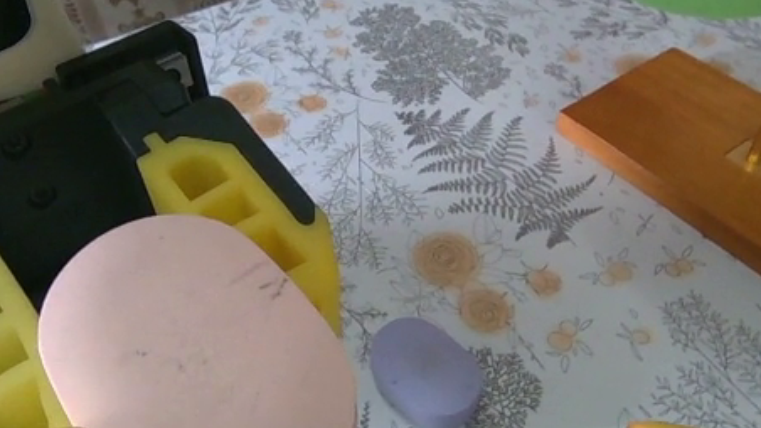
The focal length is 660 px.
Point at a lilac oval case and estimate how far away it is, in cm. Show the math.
Position in the image: (426, 373)
Edge pixels: (373, 335), (474, 414)
Size in pixels = sqrt((474 - 373)^2 + (414 - 335)^2) = 128 px
True size: about 6.1 cm
Distance = focal length * true size / size in pixels = 660 * 6.1 / 128 = 31.5 cm
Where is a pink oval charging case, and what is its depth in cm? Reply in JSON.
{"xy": [204, 378], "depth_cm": 10.0}
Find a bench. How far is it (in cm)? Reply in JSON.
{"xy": [482, 91], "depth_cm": 49.4}
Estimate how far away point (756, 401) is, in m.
0.318
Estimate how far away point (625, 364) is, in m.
0.337
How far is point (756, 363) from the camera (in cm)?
33.2
